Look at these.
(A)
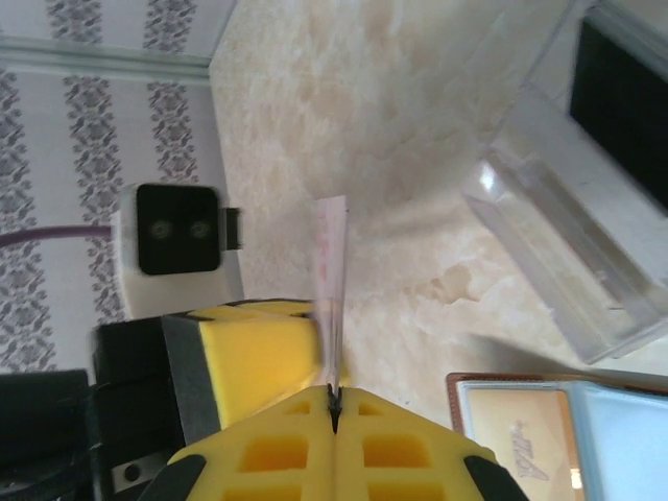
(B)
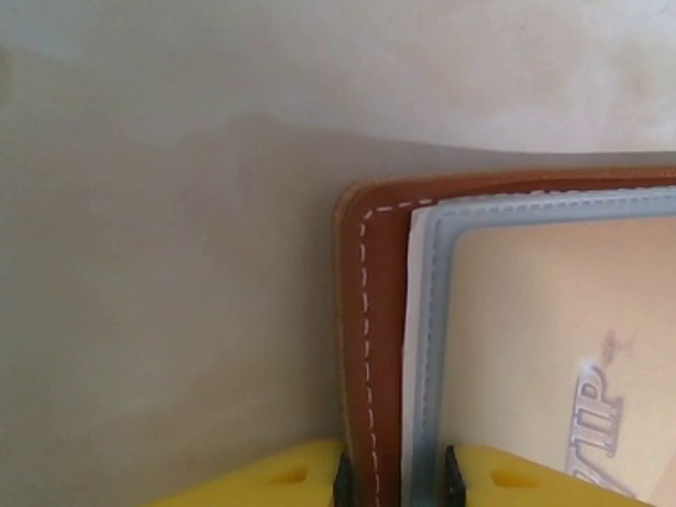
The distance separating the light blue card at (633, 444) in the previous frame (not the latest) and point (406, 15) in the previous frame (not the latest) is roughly 300 millimeters.
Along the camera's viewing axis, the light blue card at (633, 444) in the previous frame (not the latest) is 195 millimeters out.
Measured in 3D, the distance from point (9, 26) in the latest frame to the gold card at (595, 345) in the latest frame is 87 millimeters.
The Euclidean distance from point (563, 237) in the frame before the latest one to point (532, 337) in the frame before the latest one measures 64 millimeters.
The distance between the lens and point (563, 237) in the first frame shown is 219 millimeters.
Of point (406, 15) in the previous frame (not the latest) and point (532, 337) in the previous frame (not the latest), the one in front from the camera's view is point (532, 337) in the previous frame (not the latest).
